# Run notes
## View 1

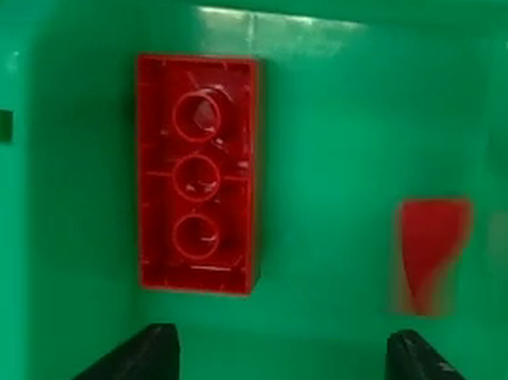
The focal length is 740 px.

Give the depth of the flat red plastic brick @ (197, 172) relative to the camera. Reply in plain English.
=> That's 7.9 inches.
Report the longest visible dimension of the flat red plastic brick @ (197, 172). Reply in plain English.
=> around 2.5 inches
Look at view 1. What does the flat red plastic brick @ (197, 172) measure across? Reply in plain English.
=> Close to 1.3 inches.
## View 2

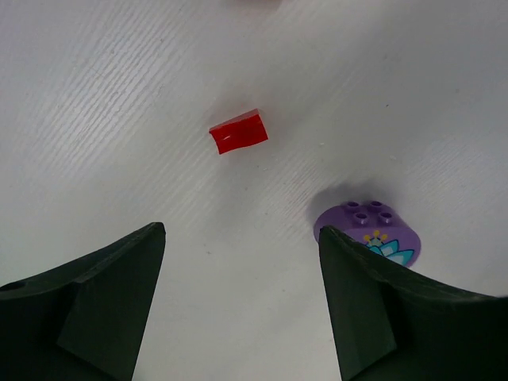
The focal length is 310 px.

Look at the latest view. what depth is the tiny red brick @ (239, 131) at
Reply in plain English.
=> About 7.1 inches from the camera.
